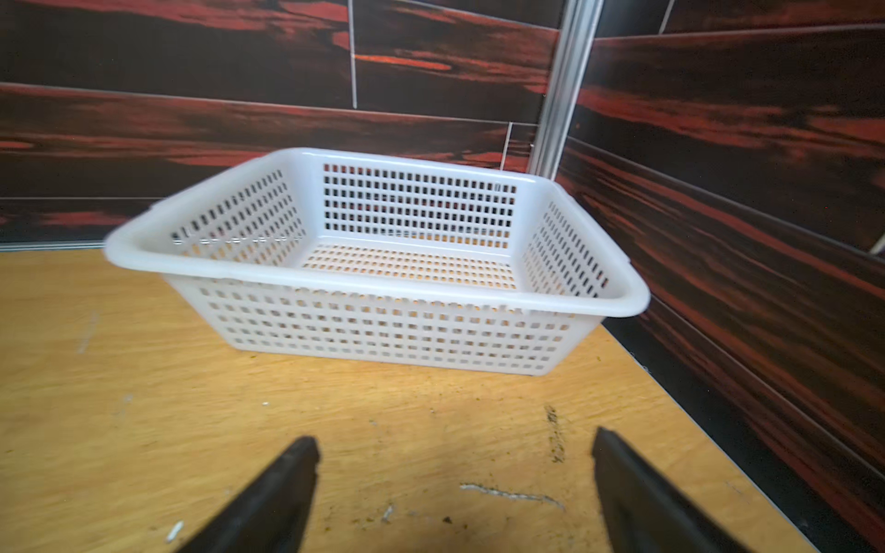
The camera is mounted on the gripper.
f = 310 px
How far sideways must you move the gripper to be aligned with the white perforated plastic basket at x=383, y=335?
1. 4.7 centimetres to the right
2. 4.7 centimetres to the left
2

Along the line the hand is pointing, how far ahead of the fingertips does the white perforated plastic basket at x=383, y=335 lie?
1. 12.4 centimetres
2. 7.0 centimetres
1

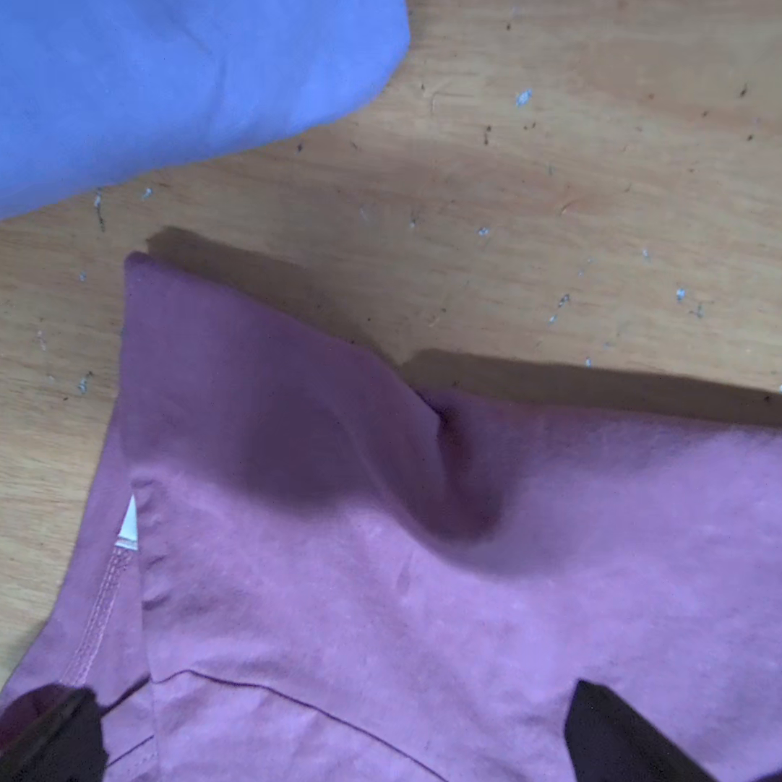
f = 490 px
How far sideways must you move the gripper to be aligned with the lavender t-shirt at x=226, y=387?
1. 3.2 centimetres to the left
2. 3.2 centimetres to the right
1

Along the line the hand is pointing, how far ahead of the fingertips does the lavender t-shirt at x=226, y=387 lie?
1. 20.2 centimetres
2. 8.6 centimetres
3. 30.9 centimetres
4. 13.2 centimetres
2

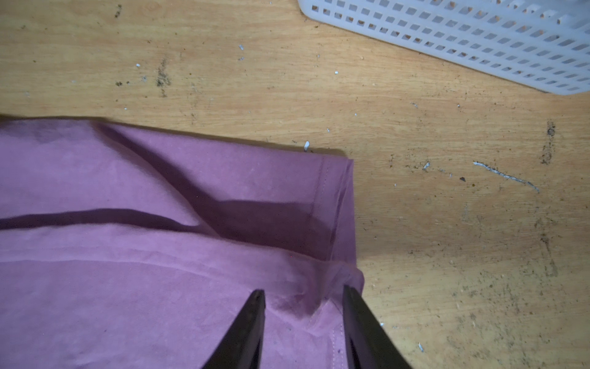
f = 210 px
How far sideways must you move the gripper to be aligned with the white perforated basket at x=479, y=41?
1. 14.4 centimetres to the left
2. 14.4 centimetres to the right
2

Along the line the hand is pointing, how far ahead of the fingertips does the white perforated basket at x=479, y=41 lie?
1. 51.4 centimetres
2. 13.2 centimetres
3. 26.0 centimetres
2

